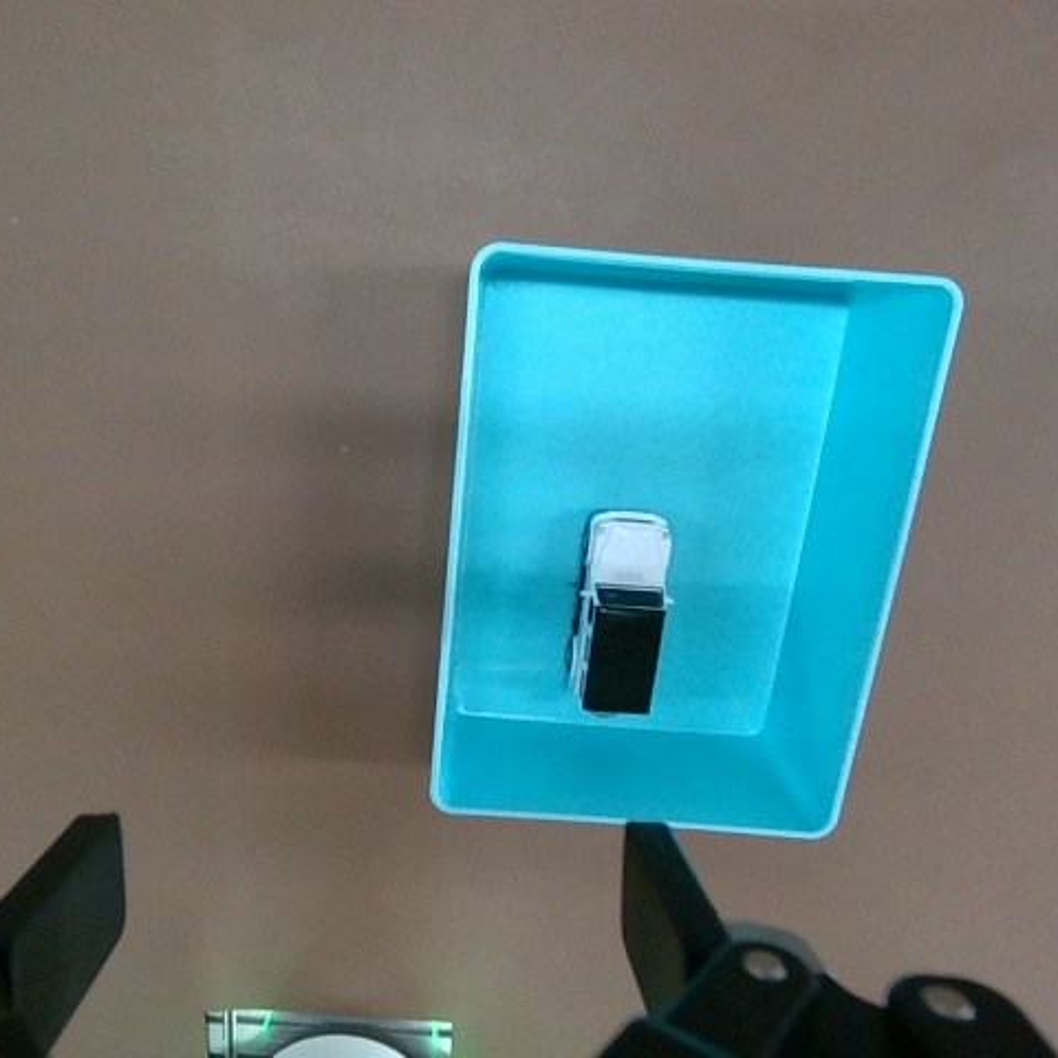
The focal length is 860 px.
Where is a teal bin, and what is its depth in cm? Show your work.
Position in the image: (748, 402)
Edge pixels: (453, 525), (899, 560)
Size in pixels = √((899 − 453)² + (560 − 525)²) = 447 px
Actual size ≈ 25.6 cm
Distance = focal length × actual size / size in pixels = 860 × 25.6 / 447 = 49.3 cm
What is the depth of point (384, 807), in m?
0.616
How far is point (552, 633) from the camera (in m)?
0.575
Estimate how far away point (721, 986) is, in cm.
10.2
